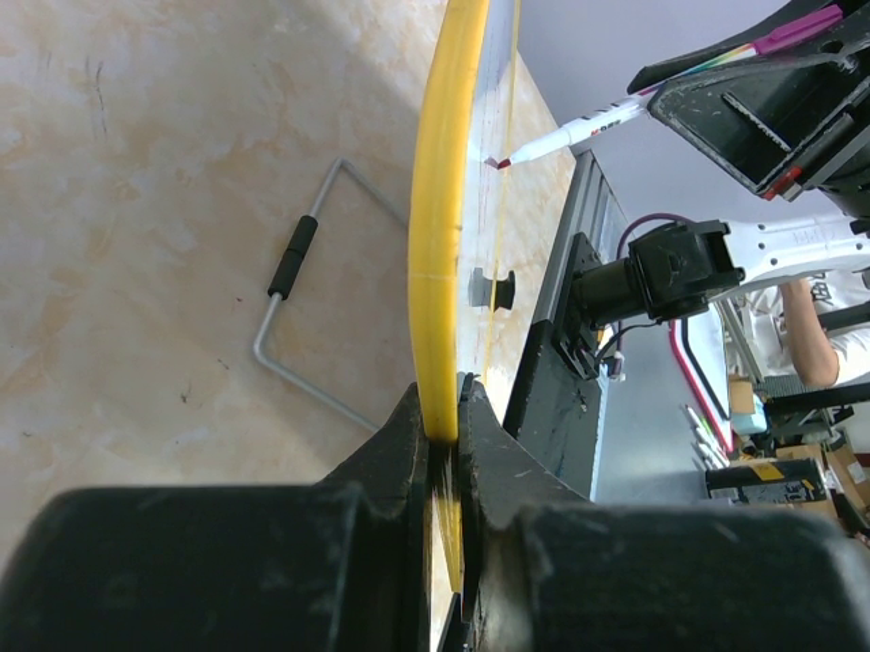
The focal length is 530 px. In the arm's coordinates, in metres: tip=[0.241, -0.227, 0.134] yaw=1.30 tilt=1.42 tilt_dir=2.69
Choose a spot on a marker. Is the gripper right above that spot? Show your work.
Marker: pixel (798, 30)
Spot straight below the gripper: (222, 460)
Gap right in the image ≈ 0.110 m
Gap up in the image ≈ 0.175 m
Image right, in the arm's axes = (cos(yaw), sin(yaw)) = (cos(1.30), sin(1.30)) = (0.267, 0.964)
Image up, in the arm's axes = (-sin(yaw), cos(yaw)) = (-0.964, 0.267)
Move = gap right · image right + gap up · image up = 0.110 · (0.267, 0.964) + 0.175 · (-0.964, 0.267) = (-0.139, 0.153) m
Goal = tip + move = (0.241, -0.227) + (-0.139, 0.153) = (0.102, -0.074) m
Length of the move = √((-0.139)² + 0.153²) = 0.207 m
Lined up (within 0.02 m)? 0.207 ≥ 0.02, so no
